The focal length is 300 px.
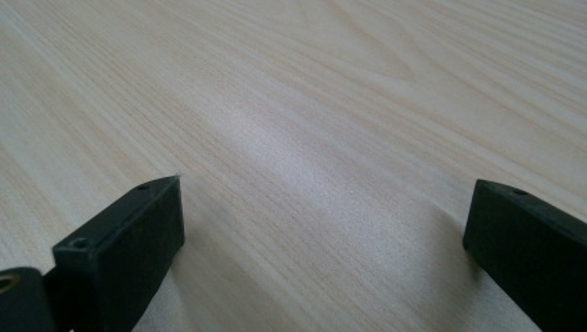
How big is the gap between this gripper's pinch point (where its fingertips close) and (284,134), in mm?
23

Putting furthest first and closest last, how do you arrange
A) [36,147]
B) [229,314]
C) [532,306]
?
1. [36,147]
2. [229,314]
3. [532,306]

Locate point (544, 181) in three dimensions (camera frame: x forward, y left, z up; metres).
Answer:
(0.108, -0.091, -0.006)

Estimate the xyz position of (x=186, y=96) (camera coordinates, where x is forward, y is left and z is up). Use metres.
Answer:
(0.127, 0.045, 0.029)

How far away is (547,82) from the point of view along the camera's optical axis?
0.130 meters

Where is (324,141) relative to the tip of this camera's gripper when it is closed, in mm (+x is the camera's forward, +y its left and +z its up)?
(4, -3, 16)

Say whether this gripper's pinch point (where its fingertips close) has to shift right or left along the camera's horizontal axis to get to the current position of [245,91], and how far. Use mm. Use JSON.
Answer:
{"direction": "left", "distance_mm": 29}

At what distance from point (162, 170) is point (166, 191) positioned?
0.042 m

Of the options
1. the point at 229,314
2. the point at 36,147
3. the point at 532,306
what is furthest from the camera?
the point at 36,147

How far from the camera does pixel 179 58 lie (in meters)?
0.137

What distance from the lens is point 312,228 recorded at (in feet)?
0.331

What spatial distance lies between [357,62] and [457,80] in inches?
1.73

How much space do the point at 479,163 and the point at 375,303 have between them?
0.065m

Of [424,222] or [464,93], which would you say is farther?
[464,93]

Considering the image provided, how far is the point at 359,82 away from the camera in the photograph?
0.427 feet

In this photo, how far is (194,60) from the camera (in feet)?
0.447

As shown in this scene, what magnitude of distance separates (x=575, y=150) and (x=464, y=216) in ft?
0.184

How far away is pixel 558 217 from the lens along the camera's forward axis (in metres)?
0.062

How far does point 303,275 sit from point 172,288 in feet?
0.134

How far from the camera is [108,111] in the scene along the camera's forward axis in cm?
12.4

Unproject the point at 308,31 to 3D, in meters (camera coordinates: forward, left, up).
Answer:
(0.145, -0.007, 0.065)

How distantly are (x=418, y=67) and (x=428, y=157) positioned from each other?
0.152 ft

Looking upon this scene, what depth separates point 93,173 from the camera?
0.362 ft

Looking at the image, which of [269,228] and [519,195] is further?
[269,228]

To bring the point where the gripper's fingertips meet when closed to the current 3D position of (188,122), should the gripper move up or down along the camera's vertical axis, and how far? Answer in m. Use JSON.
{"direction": "up", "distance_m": 0.024}

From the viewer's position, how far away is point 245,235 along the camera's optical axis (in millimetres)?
100
